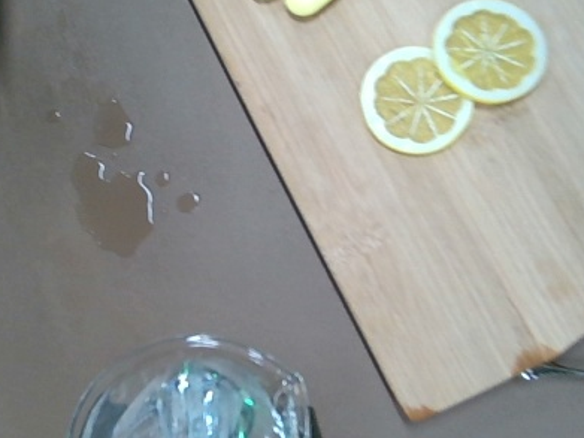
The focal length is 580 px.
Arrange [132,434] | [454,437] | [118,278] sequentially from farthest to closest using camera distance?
[118,278], [454,437], [132,434]

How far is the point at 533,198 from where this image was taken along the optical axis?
0.994ft

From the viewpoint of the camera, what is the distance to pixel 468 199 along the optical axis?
12.01 inches

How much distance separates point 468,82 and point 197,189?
0.157 metres

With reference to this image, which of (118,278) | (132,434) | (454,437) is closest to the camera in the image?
(132,434)

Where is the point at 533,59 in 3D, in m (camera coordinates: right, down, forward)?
(0.124, -0.083, 0.309)

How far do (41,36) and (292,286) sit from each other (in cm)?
22.3

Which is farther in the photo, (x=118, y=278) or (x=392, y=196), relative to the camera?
(x=118, y=278)

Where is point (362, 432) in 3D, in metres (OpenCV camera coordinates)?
(0.037, 0.113, 0.308)

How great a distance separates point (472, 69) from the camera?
0.308 metres

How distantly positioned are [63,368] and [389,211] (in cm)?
20.5

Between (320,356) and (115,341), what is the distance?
0.117 metres

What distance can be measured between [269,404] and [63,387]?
223 mm

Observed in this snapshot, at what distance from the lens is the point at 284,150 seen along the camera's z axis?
0.315 meters

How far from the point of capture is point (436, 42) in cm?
31.1

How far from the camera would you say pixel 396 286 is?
0.989 ft

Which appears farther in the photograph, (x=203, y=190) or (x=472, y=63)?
(x=203, y=190)

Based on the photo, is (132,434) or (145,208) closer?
(132,434)

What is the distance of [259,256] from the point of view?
32.5 cm

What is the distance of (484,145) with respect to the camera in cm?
30.8

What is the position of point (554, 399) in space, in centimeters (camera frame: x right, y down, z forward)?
(13.4, 9.3, 30.5)

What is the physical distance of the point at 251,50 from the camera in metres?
0.324

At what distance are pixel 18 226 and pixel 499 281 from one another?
0.274m
